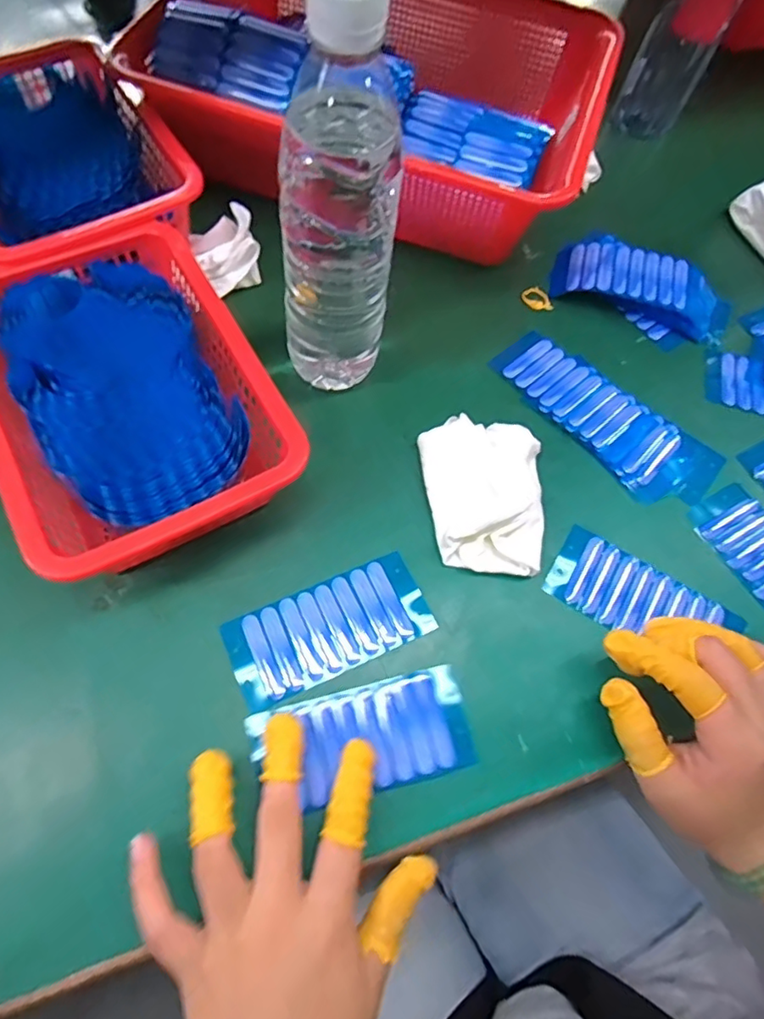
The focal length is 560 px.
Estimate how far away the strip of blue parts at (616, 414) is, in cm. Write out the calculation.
Edge pixels: (499, 354), (703, 496)
Real size ≈ 18.0 cm
Size in pixels = sqrt((703 - 499)^2 + (496 - 354)^2) = 249 px
Depth = focal length * real size / size in pixels = 560 * 18.0 / 249 = 40.5 cm
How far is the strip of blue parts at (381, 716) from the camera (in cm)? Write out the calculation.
Edge pixels: (254, 764), (463, 708)
Real size ≈ 11.9 cm
Size in pixels = sqrt((463 - 254)^2 + (764 - 708)^2) = 216 px
Depth = focal length * real size / size in pixels = 560 * 11.9 / 216 = 30.9 cm
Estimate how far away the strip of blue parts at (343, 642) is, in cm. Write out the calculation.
Edge pixels: (234, 673), (421, 592)
Real size ≈ 12.2 cm
Size in pixels = sqrt((421 - 234)^2 + (673 - 592)^2) = 204 px
Depth = focal length * real size / size in pixels = 560 * 12.2 / 204 = 33.5 cm
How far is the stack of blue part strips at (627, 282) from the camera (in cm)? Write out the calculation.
Edge pixels: (555, 259), (729, 314)
Real size ≈ 14.8 cm
Size in pixels = sqrt((729 - 555)^2 + (314 - 259)^2) = 182 px
Depth = focal length * real size / size in pixels = 560 * 14.8 / 182 = 45.5 cm
